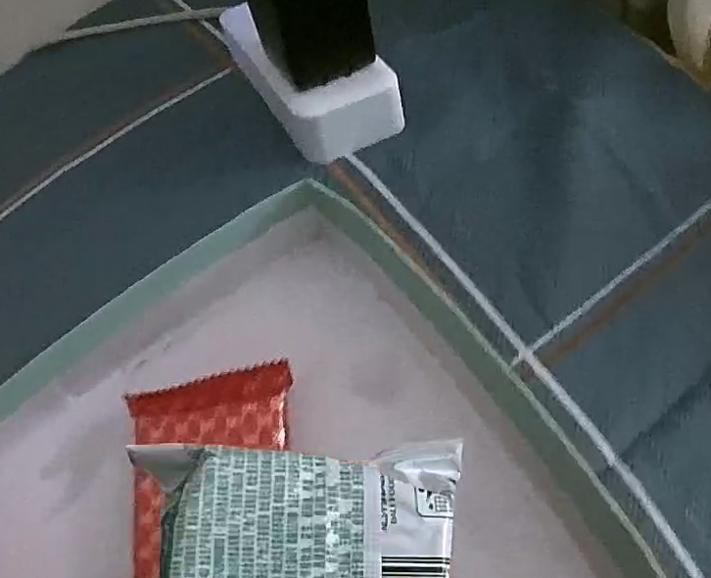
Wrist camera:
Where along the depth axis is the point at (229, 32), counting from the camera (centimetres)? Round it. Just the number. 29
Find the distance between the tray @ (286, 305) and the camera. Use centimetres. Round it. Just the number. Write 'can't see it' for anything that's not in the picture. 22
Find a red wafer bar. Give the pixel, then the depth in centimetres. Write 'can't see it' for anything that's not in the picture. (208, 422), 19cm
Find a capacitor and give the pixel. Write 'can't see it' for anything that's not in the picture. can't see it
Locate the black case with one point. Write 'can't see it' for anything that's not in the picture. can't see it
